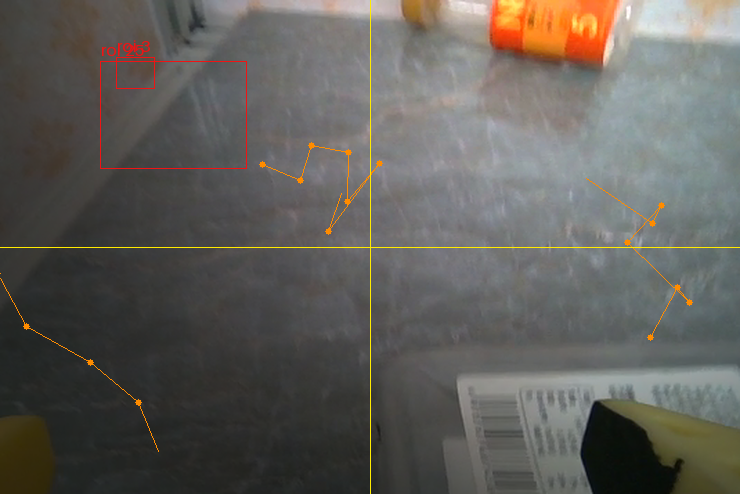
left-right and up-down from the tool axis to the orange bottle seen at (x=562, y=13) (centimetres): right by 15.5, up by 4.6
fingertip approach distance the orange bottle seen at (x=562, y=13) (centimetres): 30.1
